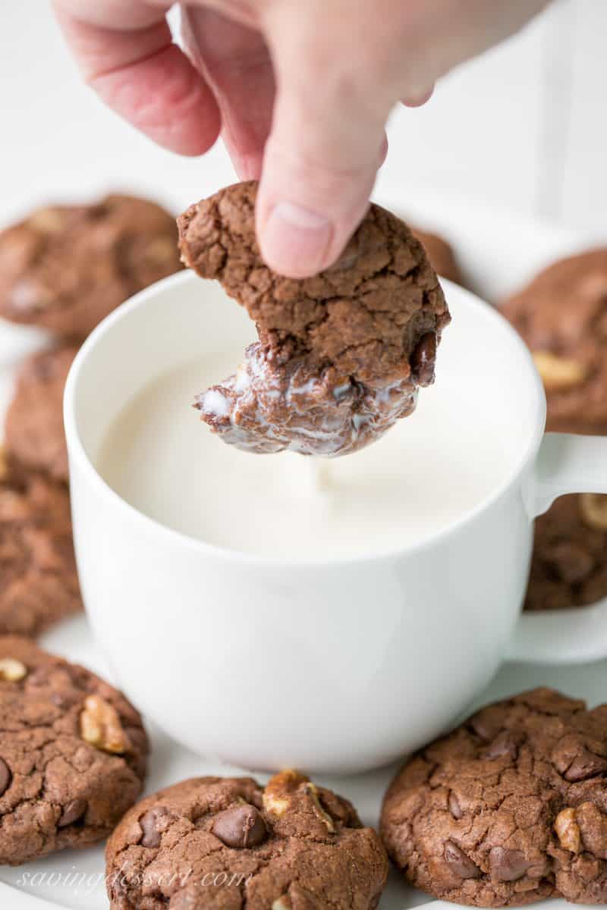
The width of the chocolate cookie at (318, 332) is 5.1 cm.
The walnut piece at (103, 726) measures 0.8 cm across.
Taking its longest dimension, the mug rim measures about 8.6 cm.
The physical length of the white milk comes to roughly 8.1 cm.
